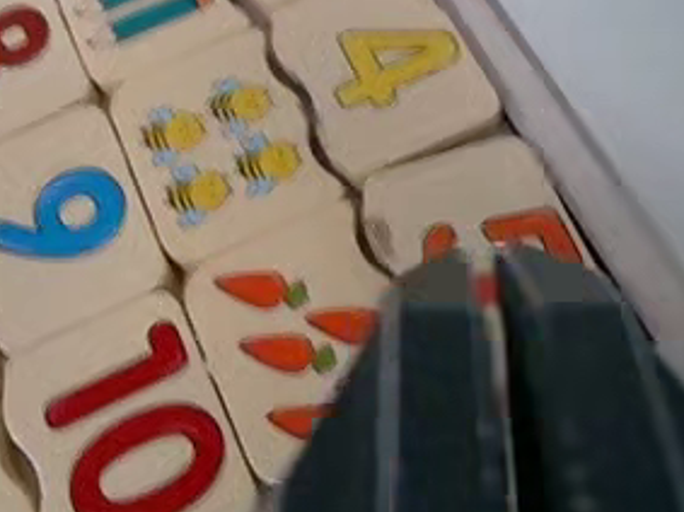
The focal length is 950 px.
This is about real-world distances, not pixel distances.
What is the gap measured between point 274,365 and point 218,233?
2.3 cm

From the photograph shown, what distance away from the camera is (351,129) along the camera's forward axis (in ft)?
0.474

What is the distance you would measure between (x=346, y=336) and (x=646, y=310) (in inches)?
1.68

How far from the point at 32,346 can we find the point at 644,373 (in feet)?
0.302

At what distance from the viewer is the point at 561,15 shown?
6.01 inches

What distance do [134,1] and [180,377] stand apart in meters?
0.067

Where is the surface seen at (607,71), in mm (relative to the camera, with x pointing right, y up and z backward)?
(43, 30, -148)

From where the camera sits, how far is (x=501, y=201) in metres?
0.139

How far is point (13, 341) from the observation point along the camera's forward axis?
0.138m

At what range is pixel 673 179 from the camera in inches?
5.48

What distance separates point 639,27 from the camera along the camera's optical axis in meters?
0.150

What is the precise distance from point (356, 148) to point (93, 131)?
0.043m

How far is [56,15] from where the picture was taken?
16.1 cm

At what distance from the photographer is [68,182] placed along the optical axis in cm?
14.7

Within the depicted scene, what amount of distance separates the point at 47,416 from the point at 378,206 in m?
0.055

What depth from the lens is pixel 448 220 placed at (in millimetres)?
139

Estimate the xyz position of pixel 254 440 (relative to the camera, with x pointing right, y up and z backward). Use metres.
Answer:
(-0.012, -0.025, -0.128)

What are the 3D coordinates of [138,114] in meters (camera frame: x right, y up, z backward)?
(-0.032, 0.023, -0.151)
